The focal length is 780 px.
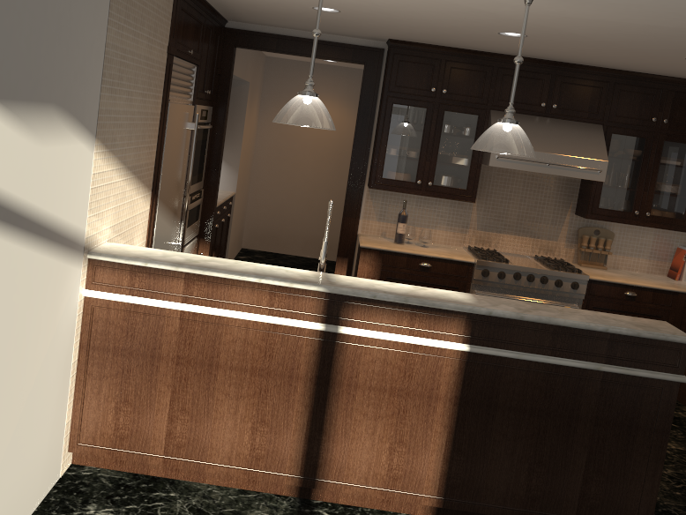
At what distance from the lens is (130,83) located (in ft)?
12.8

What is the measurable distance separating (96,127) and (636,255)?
5169mm

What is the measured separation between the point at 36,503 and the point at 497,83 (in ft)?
15.5

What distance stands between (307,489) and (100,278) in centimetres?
145

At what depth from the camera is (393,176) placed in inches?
259

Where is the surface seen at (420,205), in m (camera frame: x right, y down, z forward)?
(0.68, -0.47, 6.92)

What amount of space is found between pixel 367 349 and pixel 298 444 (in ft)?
1.87

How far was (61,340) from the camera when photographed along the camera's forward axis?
3413 mm

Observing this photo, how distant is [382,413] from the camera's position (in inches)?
149

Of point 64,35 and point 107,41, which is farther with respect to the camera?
point 107,41

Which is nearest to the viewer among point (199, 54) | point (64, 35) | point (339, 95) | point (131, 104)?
point (64, 35)

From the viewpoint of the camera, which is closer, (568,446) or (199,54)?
(568,446)

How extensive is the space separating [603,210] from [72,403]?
4.67 metres

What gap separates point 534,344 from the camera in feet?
12.2

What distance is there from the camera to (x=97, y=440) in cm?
378

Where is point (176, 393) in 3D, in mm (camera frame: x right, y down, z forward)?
(-799, 652, 3746)

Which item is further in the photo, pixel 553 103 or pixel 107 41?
pixel 553 103

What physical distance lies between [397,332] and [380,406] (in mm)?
372

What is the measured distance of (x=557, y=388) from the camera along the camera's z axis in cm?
376

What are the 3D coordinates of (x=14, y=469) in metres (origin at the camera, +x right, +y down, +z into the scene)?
(-1.30, 0.84, 3.07)

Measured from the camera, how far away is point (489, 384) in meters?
3.75

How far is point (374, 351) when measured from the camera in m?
3.72

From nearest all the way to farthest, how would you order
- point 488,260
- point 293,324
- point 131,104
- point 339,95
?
point 293,324 → point 131,104 → point 488,260 → point 339,95
